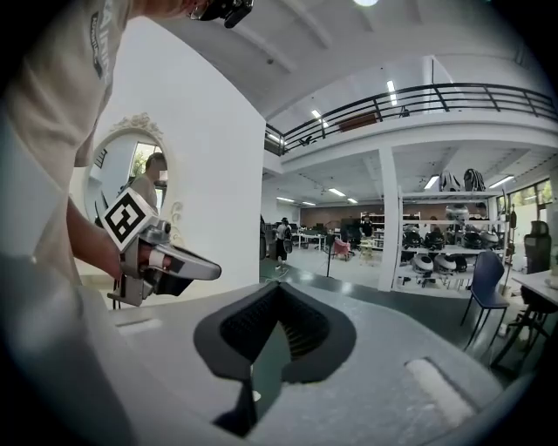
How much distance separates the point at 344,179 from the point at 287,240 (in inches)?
97.00

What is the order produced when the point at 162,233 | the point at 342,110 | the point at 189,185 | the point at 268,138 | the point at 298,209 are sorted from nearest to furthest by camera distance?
1. the point at 162,233
2. the point at 189,185
3. the point at 342,110
4. the point at 268,138
5. the point at 298,209

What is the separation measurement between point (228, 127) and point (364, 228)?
4.905 metres

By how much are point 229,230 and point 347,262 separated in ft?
12.779

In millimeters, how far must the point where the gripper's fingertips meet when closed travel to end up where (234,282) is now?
895

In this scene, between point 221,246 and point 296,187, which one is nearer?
point 221,246

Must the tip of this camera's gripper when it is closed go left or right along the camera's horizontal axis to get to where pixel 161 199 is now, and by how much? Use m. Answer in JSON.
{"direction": "left", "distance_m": 0.564}

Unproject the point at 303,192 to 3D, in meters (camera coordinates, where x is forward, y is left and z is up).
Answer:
(4.433, -0.824, 0.949)

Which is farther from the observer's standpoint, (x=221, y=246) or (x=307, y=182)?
(x=307, y=182)

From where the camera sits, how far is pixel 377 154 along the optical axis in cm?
183.8

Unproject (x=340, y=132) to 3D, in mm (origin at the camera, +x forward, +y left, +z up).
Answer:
(2283, -1240, 1779)

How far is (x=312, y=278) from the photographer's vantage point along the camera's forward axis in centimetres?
244.9

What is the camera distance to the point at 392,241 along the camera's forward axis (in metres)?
1.581

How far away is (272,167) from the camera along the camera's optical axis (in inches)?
120.37

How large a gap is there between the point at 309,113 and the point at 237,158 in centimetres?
436.9

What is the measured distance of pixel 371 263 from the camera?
3.385 m

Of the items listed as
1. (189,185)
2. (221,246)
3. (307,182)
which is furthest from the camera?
(307,182)

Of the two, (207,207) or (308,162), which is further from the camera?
(308,162)

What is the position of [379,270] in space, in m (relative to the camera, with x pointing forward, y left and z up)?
(2.723, -2.490, -1.268)

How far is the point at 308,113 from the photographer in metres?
3.672

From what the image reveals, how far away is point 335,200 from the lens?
4.806 metres

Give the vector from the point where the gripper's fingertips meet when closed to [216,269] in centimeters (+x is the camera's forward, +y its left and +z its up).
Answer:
(7.8, 8.9, -2.3)

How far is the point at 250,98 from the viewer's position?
3.215 metres

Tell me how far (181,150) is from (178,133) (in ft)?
0.354

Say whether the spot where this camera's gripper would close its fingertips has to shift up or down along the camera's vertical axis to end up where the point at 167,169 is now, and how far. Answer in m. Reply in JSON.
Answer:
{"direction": "up", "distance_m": 0.304}

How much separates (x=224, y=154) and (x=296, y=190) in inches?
146.08

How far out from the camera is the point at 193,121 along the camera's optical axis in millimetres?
613
